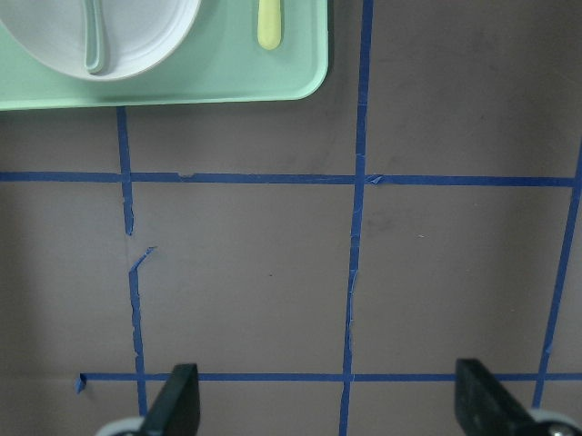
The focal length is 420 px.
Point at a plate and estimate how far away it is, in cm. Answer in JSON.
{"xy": [137, 37], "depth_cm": 39.6}
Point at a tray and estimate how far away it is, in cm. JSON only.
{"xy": [228, 86], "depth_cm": 41.3}
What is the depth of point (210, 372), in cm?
49.3
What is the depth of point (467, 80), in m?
0.419
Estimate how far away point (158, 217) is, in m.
0.446
